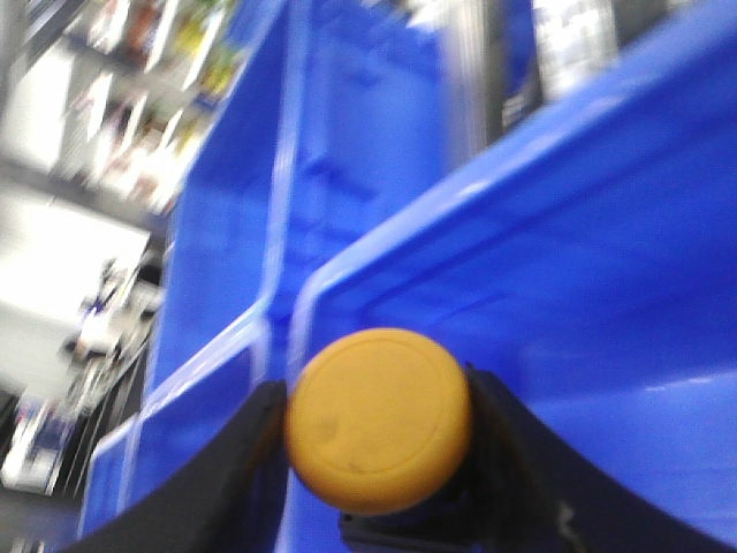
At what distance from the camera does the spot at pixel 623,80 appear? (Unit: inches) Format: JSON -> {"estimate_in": 6.2}
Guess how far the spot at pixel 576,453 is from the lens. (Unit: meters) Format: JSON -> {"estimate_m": 0.083}
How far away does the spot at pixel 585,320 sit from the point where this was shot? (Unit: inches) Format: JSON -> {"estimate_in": 13.2}
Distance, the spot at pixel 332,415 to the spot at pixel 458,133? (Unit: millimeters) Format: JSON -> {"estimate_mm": 423}
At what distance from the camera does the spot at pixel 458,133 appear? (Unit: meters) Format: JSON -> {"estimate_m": 0.496}
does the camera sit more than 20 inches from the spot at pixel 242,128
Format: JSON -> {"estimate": true}
